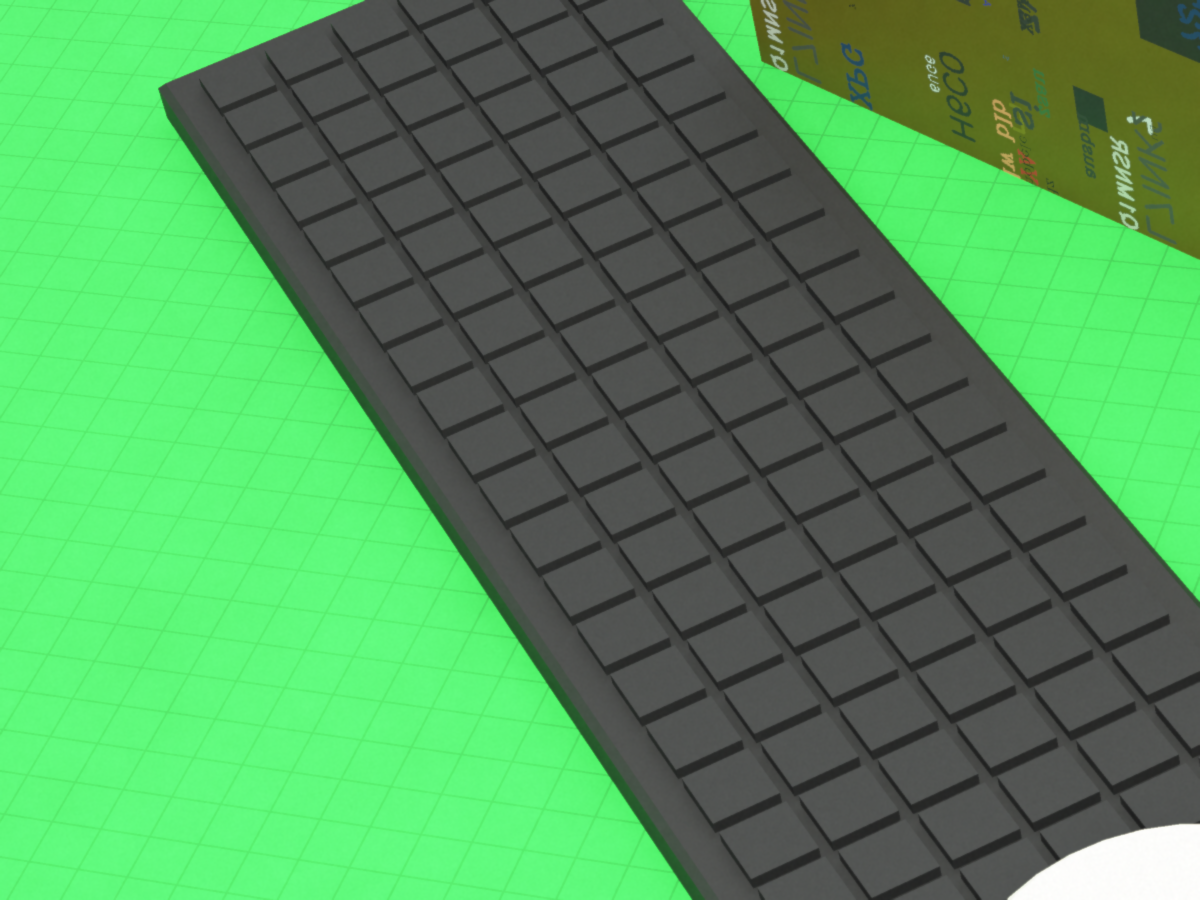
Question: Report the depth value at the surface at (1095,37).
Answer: Around 1112mm.

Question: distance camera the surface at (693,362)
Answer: Estimated at 1116mm.

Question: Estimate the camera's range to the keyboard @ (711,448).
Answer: Close to 1092mm.

